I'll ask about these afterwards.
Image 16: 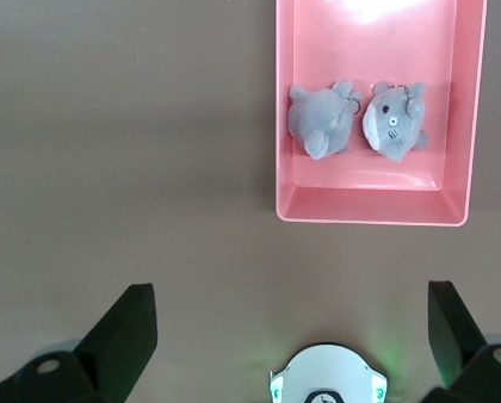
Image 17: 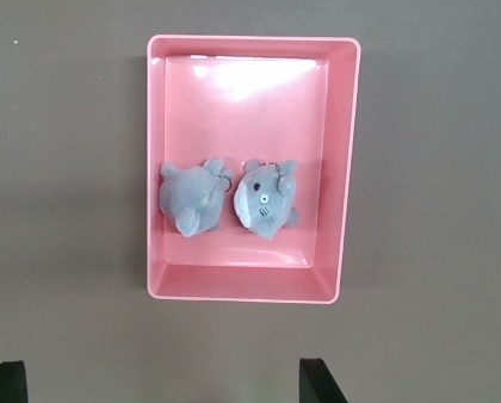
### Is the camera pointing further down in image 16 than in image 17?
Yes

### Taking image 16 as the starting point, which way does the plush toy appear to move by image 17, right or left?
Left

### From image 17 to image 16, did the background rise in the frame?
Yes

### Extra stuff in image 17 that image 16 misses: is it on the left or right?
Right

